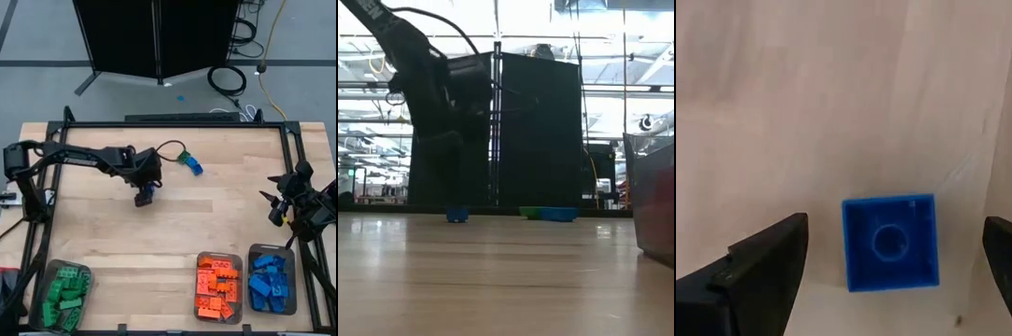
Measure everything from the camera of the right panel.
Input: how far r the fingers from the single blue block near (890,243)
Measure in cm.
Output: The gap is 0.6 cm.
